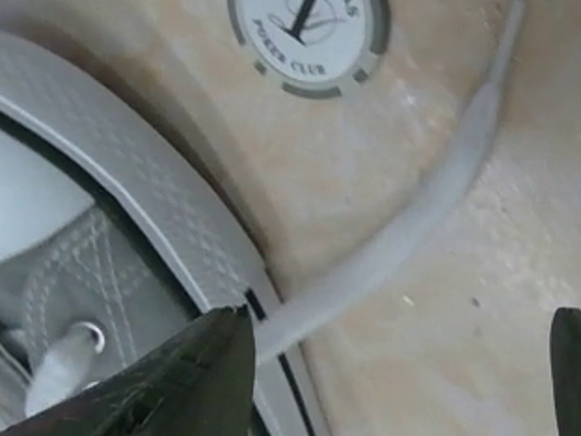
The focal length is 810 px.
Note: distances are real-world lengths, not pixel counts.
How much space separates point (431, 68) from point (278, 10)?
0.122 ft

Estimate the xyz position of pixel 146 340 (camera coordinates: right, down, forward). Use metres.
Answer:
(-0.035, 0.030, 0.209)

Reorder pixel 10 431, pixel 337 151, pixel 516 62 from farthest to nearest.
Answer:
pixel 337 151 → pixel 516 62 → pixel 10 431

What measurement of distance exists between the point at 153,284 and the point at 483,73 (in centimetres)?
9.6

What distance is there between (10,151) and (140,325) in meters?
0.05

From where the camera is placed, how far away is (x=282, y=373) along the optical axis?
0.22 m

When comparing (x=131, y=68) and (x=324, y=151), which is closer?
(x=324, y=151)

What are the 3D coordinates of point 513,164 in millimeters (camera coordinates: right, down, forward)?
(49, -12, 171)

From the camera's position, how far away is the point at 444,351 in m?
0.20

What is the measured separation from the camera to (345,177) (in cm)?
19.7

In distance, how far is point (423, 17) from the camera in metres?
0.17

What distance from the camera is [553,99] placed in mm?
159

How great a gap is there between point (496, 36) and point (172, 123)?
0.10 m

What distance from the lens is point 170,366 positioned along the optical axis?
4.46 inches

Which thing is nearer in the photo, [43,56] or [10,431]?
[10,431]

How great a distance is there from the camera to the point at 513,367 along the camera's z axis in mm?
196

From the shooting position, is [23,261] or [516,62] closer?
[516,62]

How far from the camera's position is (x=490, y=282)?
18.8cm

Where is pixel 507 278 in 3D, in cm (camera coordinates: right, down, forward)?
(5.1, 1.4, 18.5)

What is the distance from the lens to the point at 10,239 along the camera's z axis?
0.674 feet

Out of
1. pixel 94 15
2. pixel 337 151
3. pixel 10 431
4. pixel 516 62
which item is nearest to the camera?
pixel 10 431

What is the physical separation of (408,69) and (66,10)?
0.10 metres

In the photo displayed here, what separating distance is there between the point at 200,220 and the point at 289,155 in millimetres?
28
